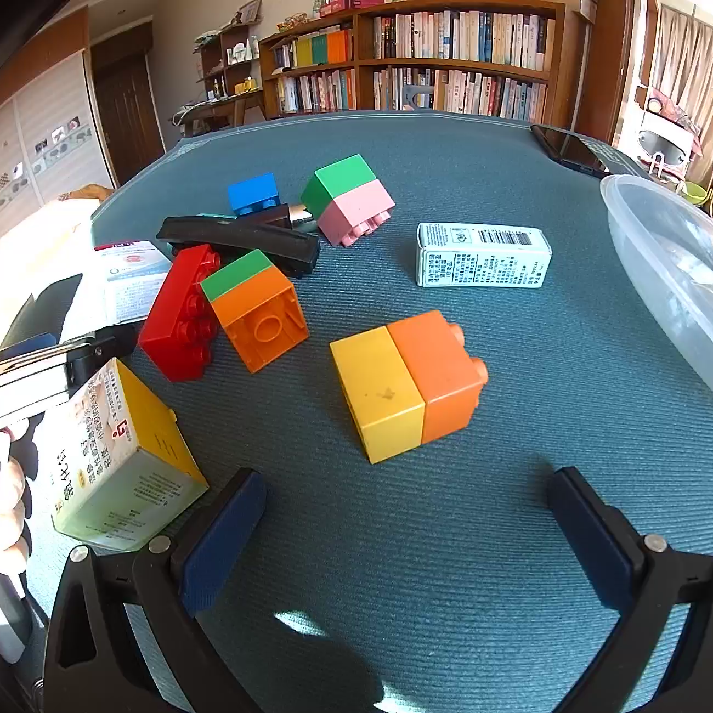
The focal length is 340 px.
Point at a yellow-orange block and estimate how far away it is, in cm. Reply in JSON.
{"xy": [386, 405], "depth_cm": 9.0}
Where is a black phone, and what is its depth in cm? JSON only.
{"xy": [563, 147], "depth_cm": 29.5}
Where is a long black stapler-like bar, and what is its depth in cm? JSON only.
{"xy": [295, 251], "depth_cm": 14.6}
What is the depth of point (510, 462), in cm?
11.1
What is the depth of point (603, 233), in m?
0.194
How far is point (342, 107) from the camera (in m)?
1.165
